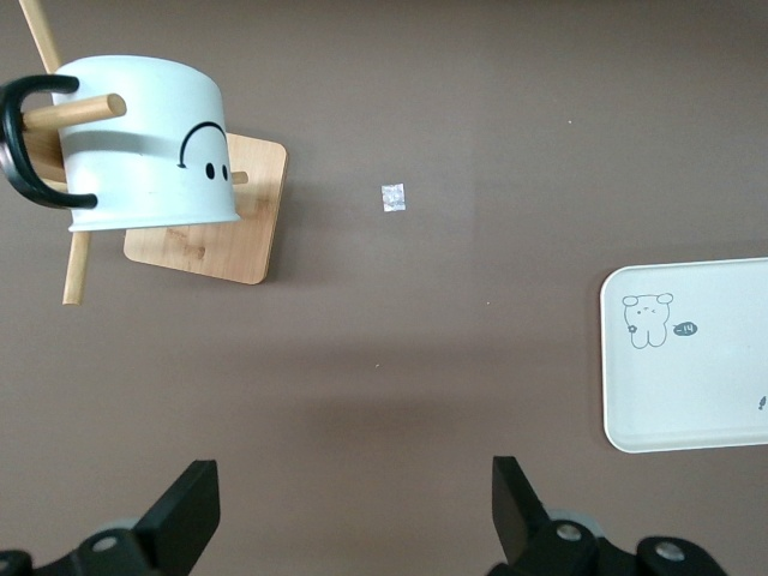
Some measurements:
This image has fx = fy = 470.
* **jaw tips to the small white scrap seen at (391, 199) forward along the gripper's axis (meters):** 0.38
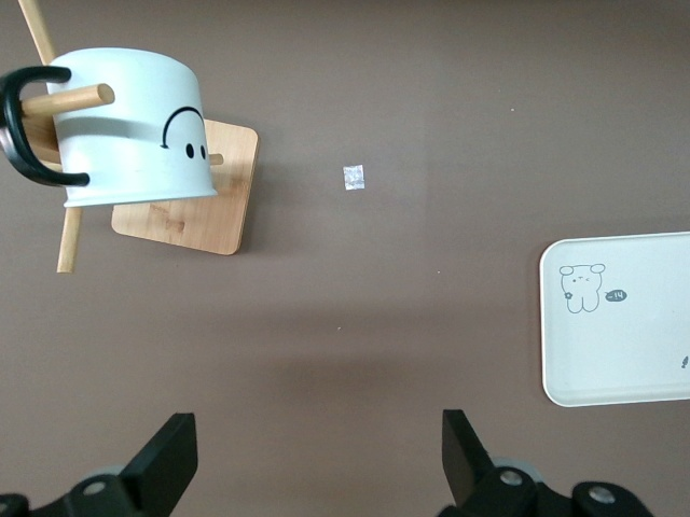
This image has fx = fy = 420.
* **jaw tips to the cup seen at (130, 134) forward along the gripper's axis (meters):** 0.09
